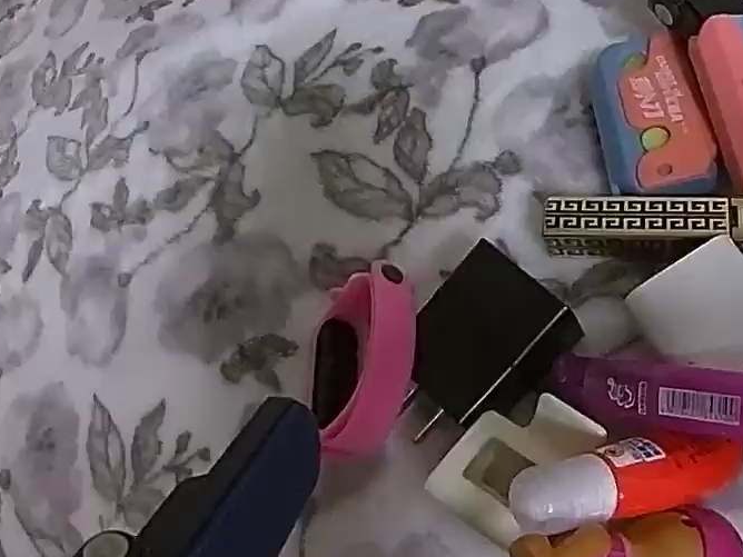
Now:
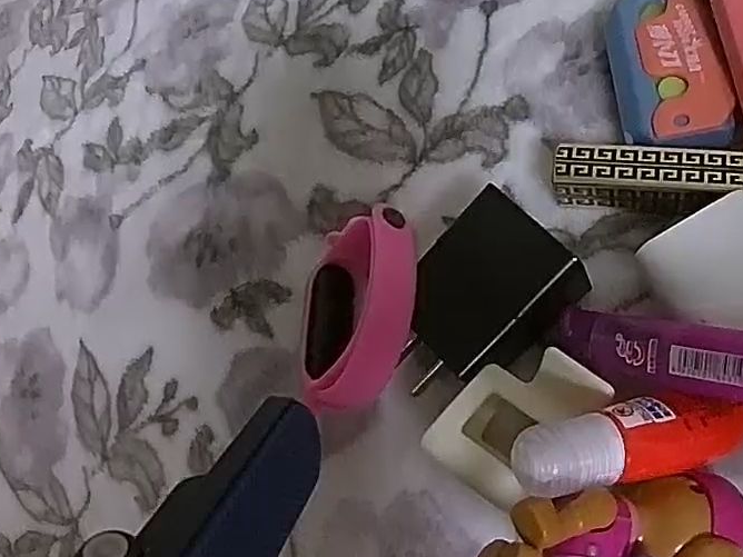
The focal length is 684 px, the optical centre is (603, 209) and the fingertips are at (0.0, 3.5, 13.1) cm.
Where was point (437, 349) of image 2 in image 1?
[437, 398]
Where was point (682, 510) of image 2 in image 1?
[675, 543]
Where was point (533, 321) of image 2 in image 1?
[528, 368]
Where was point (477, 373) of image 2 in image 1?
[476, 419]
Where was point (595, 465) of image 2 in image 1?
[589, 503]
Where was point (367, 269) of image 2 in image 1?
[369, 322]
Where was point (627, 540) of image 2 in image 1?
out of view
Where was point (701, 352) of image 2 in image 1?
[688, 393]
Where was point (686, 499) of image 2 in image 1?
[679, 533]
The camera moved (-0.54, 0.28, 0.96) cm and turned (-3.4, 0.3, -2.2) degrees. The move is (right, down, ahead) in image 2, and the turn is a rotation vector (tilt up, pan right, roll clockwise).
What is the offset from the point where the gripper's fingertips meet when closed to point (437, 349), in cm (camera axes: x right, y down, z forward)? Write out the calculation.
Match in image 1: (437, 398)
Lens distortion: small
Corrected for the turn = (437, 398) rotated by (3.4, -0.3, 2.2) degrees = (429, 349)
Disparity in x = 429 - 437 = -8 px, too small to triangulate
Depth by eye ~ 19.8 cm
Right of the camera ~ -5.0 cm
Down from the camera ~ 4.2 cm
Offset = (right, down, depth) - fingertips = (-5.0, 4.2, 19.8) - (0.0, 3.5, 13.1) = (-5.0, 0.7, 6.7) cm
Between the fingers? no
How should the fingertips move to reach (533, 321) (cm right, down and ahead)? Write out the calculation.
Match in image 1: (528, 368)
Lens distortion: too large to triangulate
Depth by eye ~ 20.5 cm
Right of the camera = (x - centre x) * depth / focal length = (533 - 603) * 20.5 / 684 = -2.1 cm
Down from the camera = (y - centre y) * depth / focal length = (321 - 209) * 20.5 / 684 = 3.4 cm
Offset = (right, down, depth) - fingertips = (-2.1, 3.4, 20.5) - (0.0, 3.5, 13.1) = (-2.1, -0.1, 7.4) cm
Between the fingers? no
